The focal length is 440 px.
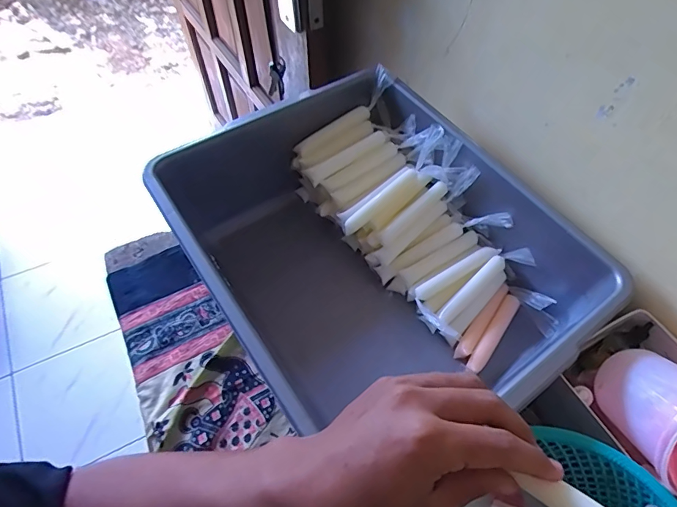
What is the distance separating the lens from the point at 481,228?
479 mm

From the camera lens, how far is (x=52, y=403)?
1.173 metres

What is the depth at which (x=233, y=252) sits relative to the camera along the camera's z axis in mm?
558

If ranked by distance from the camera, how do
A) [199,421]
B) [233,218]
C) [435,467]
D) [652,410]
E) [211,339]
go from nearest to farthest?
1. [435,467]
2. [652,410]
3. [199,421]
4. [211,339]
5. [233,218]

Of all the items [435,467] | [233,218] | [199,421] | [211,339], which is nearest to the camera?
[435,467]

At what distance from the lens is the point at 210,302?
495mm

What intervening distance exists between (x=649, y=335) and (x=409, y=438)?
0.297 metres

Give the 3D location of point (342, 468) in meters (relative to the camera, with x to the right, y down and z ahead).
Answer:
(0.002, 0.114, 0.234)

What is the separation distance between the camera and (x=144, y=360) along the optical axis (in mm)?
464

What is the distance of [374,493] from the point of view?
22.1 cm

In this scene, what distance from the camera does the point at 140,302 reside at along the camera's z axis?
502 millimetres

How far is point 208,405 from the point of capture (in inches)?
17.17

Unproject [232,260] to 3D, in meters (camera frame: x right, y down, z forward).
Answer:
(-0.130, 0.009, 0.560)

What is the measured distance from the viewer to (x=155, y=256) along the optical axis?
53.2cm

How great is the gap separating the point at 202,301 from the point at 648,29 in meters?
0.594

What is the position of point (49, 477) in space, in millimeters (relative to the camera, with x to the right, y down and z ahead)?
(-205, 160, 336)

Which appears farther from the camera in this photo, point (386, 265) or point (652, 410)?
point (386, 265)

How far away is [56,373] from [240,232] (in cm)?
91.1

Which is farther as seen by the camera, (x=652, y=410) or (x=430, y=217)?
(x=430, y=217)

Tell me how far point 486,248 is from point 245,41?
0.670 metres

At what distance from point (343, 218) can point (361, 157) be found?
85 mm

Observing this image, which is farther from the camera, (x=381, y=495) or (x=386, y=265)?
(x=386, y=265)

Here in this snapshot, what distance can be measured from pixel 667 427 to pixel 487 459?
0.537ft
